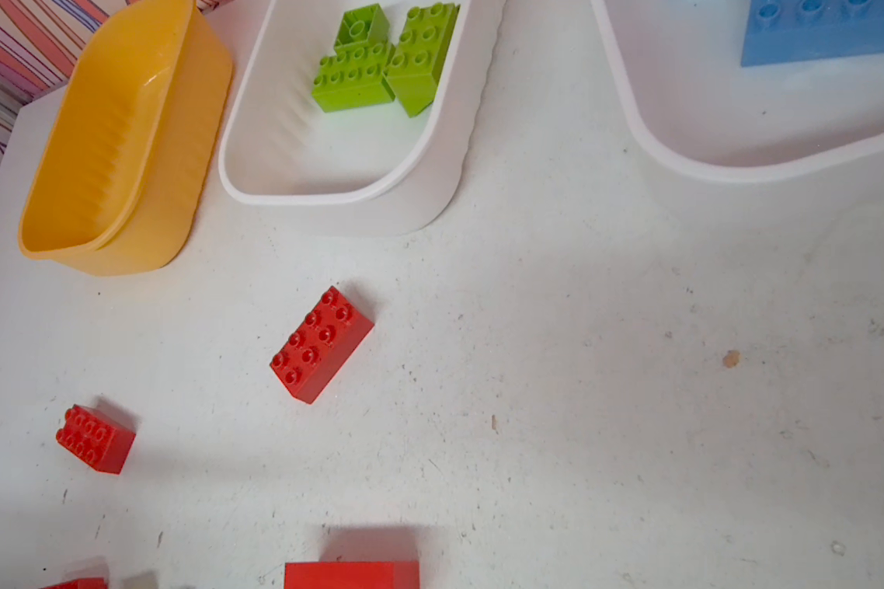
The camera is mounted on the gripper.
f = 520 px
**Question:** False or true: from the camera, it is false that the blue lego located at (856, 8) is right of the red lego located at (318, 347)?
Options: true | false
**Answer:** false

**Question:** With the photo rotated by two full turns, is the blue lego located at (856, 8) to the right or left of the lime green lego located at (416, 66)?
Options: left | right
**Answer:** right

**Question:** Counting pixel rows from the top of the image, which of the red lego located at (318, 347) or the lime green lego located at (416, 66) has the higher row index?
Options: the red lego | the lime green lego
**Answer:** the red lego

